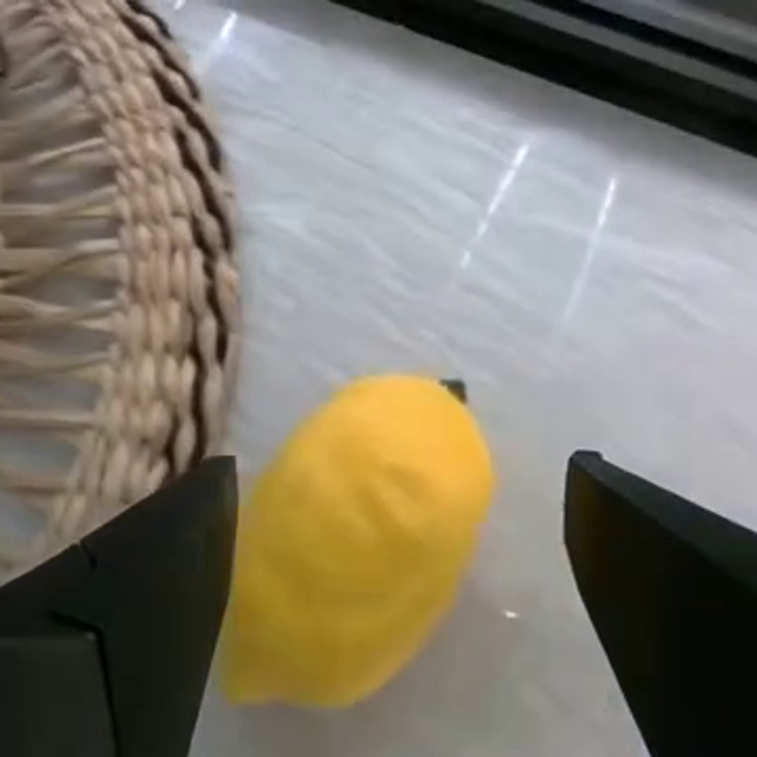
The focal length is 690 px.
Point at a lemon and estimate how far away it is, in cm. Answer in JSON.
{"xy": [361, 517], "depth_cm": 11.4}
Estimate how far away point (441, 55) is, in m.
0.202
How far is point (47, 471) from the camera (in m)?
0.160
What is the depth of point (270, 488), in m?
0.120
